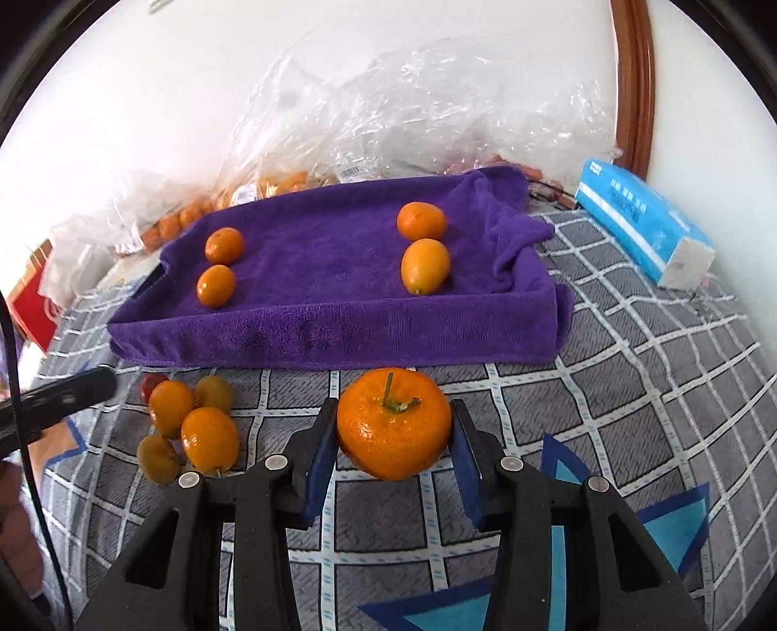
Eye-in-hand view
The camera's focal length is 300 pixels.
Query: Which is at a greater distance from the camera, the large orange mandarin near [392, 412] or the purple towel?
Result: purple towel
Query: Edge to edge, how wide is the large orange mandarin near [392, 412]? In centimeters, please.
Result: 3.9
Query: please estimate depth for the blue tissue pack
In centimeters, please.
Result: 19.0
